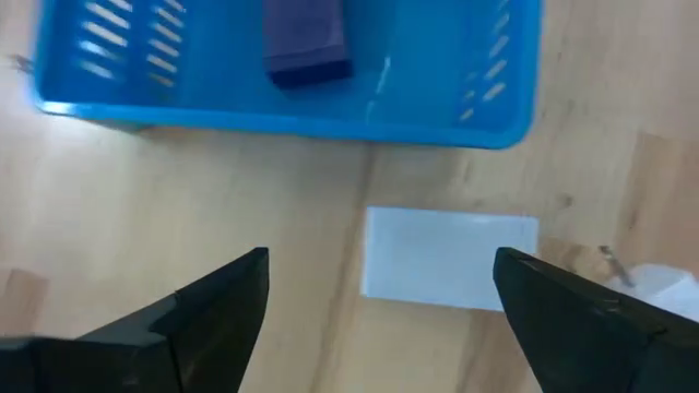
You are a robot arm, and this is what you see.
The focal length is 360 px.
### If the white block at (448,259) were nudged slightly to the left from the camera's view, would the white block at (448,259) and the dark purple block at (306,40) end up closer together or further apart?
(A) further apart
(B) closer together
B

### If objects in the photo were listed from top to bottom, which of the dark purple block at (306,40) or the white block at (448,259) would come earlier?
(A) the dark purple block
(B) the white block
A

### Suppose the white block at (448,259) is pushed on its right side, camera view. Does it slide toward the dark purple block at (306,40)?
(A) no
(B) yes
B

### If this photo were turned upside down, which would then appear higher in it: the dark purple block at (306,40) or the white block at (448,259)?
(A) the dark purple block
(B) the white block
B

